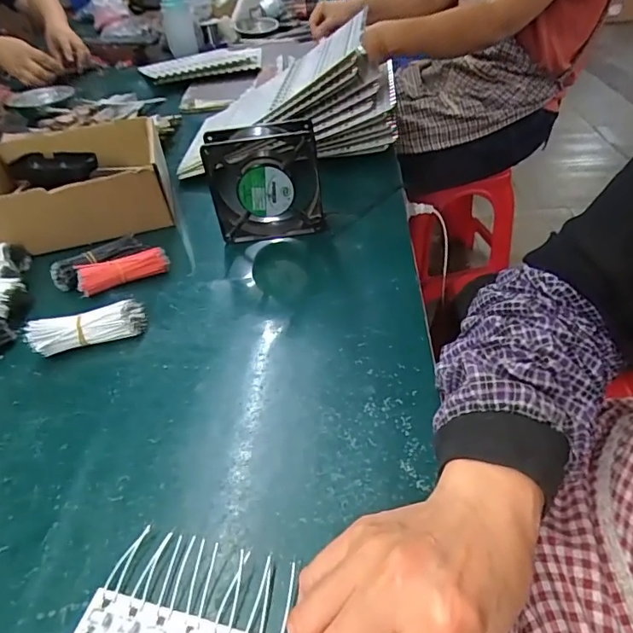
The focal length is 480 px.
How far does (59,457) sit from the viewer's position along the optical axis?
366 mm

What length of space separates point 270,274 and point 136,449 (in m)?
0.276

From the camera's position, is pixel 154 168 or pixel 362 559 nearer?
pixel 362 559

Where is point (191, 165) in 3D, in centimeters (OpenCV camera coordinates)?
(-18.0, -21.9, 69.4)

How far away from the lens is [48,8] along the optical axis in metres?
1.803

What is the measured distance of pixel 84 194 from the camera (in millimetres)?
561

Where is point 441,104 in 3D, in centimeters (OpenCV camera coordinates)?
(27.8, -47.1, 106.8)

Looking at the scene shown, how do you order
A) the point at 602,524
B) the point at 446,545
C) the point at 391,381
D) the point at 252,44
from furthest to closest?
1. the point at 252,44
2. the point at 391,381
3. the point at 602,524
4. the point at 446,545

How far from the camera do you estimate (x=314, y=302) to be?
1.606 feet

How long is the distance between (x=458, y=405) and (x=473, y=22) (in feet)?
2.633

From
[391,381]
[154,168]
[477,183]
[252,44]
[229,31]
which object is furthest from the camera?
[229,31]

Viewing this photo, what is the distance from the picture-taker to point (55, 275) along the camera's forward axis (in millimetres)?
523

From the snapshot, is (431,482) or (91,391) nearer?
(431,482)

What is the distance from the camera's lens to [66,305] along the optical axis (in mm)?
511

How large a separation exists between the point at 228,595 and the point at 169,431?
13.6 centimetres

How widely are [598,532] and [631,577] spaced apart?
31 millimetres

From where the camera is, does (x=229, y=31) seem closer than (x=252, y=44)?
No

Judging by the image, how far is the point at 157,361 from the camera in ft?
1.432

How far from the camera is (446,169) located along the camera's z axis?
1.129 metres

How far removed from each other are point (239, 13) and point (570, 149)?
1530 millimetres

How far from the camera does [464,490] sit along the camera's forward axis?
25.1cm

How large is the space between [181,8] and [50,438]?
1913 mm

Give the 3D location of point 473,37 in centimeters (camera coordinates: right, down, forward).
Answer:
(29.3, -52.1, 89.9)
